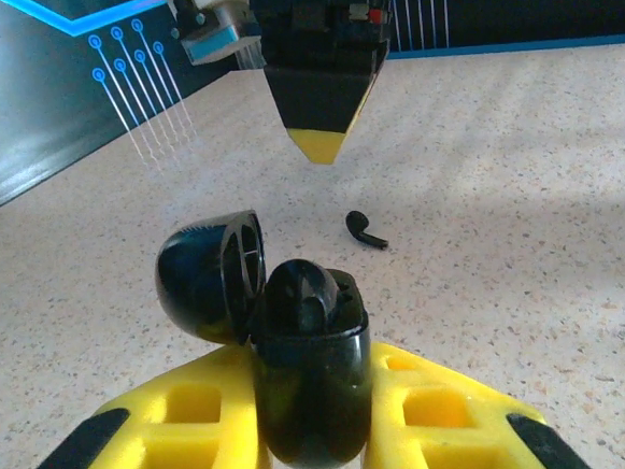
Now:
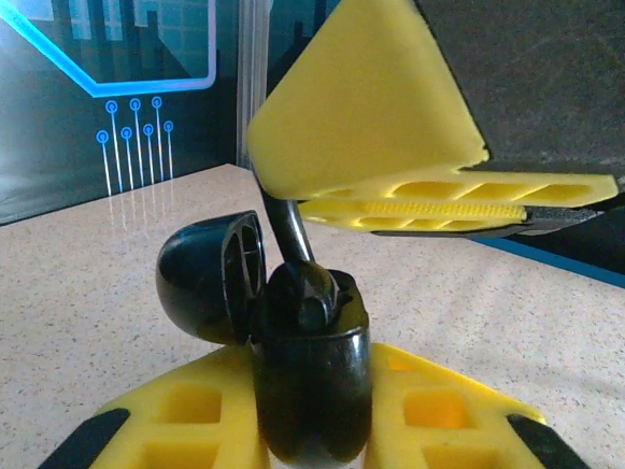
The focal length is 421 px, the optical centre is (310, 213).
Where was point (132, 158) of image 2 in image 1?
[136, 89]
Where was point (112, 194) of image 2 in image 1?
[130, 128]
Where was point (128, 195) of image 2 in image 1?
[146, 125]
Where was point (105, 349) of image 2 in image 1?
[152, 237]
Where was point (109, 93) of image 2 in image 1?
[87, 27]
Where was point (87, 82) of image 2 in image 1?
[61, 22]
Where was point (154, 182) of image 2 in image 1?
[165, 107]
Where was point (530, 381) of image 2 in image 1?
[571, 147]
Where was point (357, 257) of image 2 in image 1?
[373, 102]
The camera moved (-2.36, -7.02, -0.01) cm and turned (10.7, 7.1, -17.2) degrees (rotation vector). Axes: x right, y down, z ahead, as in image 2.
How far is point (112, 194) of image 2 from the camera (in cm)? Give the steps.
In image 1: (130, 128)
Lens distortion: small
With the camera's turn undone = (130, 128) rotated by (-10.7, -7.1, 17.2) degrees = (96, 146)
Parallax in y = 146 − 194 = -48 px
Pixels from centre = 146 − 213 = -67 px
Depth = (focal length × move down − pixels from centre × move ahead) ÷ parallax = (421 × (-7.02) − (-67) × (-0.01)) ÷ (-48) = (-2955.42 − 0.67) ÷ (-48) = -2956.09 ÷ (-48) = 61.6 cm
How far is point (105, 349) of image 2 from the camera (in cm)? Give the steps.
In image 1: (152, 237)
Lens distortion: small
With the camera's turn undone = (152, 237) rotated by (-10.7, -7.1, 17.2) degrees = (74, 260)
Parallax in y = 260 − 349 = -89 px
Pixels from centre = 260 − 213 = 47 px
Depth = (focal length × move down − pixels from centre × move ahead) ÷ parallax = (421 × (-7.02) − 47 × (-0.01)) ÷ (-89) = (-2955.42 − (-0.47)) ÷ (-89) = -2954.95 ÷ (-89) = 33.2 cm
